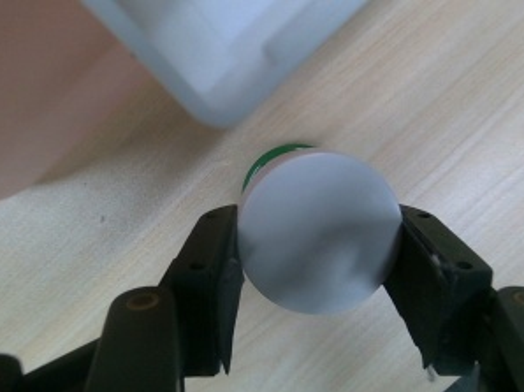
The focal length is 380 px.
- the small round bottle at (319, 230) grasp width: 4.0 cm
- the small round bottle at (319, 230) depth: 9.1 cm
